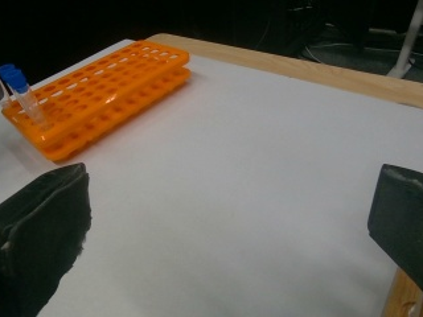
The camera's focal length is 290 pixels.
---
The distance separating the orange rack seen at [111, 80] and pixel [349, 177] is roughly 317 mm.
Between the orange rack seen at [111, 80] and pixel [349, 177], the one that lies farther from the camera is the orange rack seen at [111, 80].
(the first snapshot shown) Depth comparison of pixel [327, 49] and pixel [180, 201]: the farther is pixel [327, 49].
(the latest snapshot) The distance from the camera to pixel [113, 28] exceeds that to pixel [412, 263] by 1176 mm.
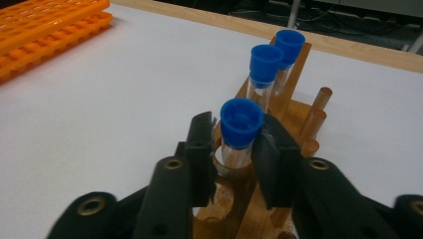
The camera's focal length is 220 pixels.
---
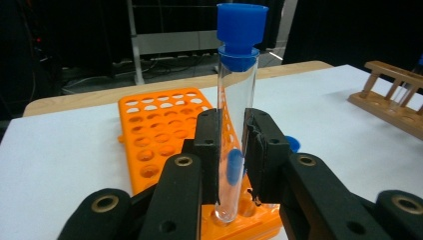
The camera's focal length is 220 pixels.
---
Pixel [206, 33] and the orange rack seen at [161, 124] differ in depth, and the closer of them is the orange rack seen at [161, 124].
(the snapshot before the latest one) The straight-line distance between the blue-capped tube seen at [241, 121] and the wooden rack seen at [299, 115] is 164 mm.
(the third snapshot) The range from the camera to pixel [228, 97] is 73 mm.
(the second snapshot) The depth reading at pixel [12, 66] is 301 mm.
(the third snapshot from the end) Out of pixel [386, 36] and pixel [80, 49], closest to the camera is pixel [80, 49].
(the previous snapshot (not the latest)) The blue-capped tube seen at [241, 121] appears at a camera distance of 86 mm.
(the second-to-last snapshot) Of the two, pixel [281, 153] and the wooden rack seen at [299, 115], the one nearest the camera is pixel [281, 153].
